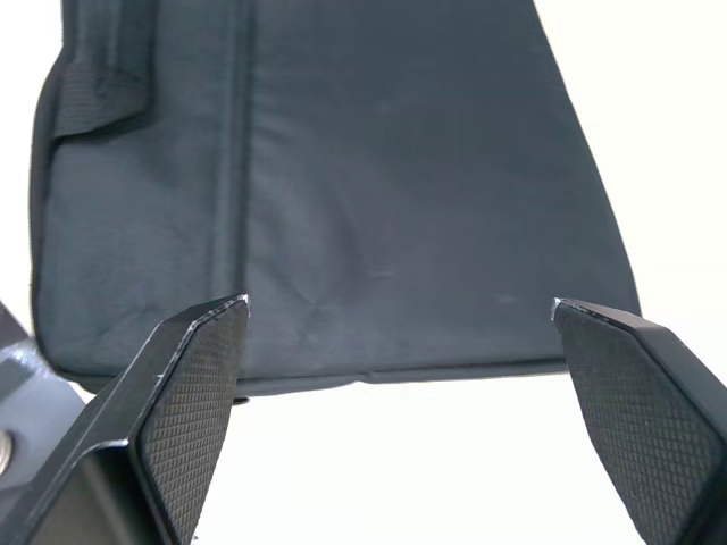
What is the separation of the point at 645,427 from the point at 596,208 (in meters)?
0.190

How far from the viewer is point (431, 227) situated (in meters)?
0.227

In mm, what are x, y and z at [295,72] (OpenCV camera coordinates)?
(-38, -115, 253)

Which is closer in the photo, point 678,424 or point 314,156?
point 678,424

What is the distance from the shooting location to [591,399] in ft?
0.291

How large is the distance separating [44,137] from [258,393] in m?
0.196

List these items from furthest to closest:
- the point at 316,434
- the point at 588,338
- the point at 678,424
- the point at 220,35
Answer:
the point at 220,35, the point at 316,434, the point at 588,338, the point at 678,424

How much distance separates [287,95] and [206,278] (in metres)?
0.114

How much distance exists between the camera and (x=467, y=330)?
205mm

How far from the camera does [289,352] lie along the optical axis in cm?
19.9

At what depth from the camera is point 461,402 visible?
192 millimetres

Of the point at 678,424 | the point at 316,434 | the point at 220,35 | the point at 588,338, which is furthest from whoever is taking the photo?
the point at 220,35

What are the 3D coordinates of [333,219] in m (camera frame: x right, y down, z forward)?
(-0.015, -0.027, 0.230)

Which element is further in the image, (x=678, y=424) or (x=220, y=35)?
(x=220, y=35)

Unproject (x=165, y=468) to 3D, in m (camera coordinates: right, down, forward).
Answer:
(-0.028, 0.028, 0.063)

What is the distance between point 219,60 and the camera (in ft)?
0.833

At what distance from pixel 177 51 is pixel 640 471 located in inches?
11.42

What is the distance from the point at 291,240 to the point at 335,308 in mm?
43

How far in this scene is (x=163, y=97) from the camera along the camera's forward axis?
9.98 inches

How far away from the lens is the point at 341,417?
0.189 metres

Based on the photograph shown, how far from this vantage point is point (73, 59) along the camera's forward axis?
26.0cm

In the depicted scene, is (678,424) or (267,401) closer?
(678,424)

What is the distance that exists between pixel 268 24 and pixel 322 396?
0.212m
